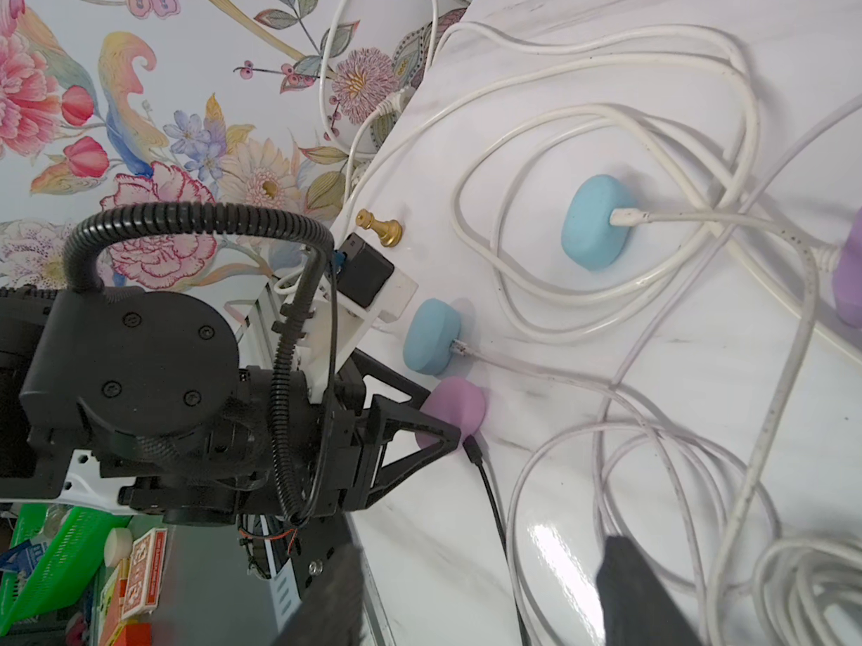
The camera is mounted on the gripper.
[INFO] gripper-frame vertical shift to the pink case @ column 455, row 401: down by 124 mm
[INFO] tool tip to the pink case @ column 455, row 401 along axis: 221 mm
